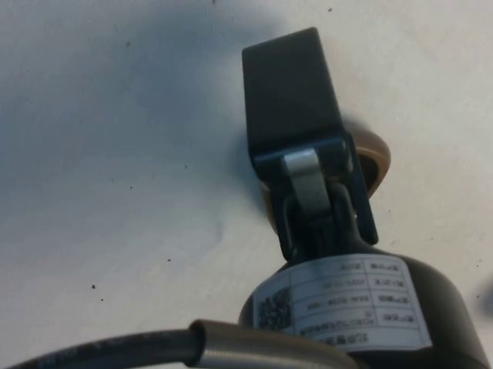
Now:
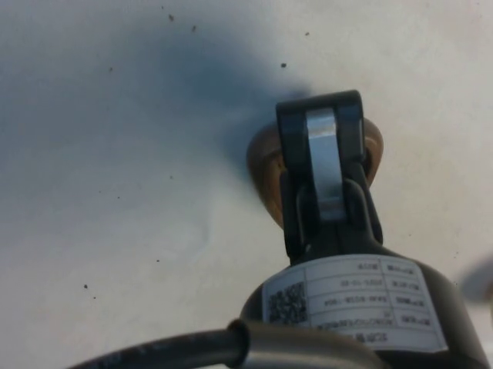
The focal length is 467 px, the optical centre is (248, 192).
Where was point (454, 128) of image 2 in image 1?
[478, 120]
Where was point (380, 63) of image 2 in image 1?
[404, 45]
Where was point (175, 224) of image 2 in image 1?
[187, 220]
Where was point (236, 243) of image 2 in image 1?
[250, 242]
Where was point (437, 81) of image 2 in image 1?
[462, 67]
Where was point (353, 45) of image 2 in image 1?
[377, 24]
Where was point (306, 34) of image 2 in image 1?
[329, 10]
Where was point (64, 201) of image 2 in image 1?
[74, 190]
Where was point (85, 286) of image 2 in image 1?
[93, 286]
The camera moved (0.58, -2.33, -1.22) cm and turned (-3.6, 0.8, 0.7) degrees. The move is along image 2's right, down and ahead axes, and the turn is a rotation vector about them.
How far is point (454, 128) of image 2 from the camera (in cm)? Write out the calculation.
Same point in image 1: (478, 120)
Lens distortion: small
With the camera's turn undone = (478, 120) rotated by (3.6, -0.8, -0.7) degrees = (472, 87)
Disparity in y = 87 - 128 = -41 px
Pixels from centre = 87 - 192 = -105 px
Depth = (focal length · move down - pixels from centre · move ahead) / disparity = (467 · (-2.33) - (-105) · (-1.22)) / (-41) = (-1088.11 - 128.1) / (-41) = -1216.21 / (-41) = 29.7 cm
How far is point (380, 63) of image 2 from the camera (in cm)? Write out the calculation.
Same point in image 1: (404, 45)
Lens distortion: small
With the camera's turn undone = (404, 45) rotated by (3.6, -0.8, -0.7) degrees = (398, 11)
Disparity in y = 11 - 63 = -52 px
Pixels from centre = 11 - 192 = -181 px
Depth = (focal length · move down - pixels from centre · move ahead) / disparity = (467 · (-2.33) - (-181) · (-1.22)) / (-52) = (-1088.11 - 220.82) / (-52) = -1308.93 / (-52) = 25.2 cm
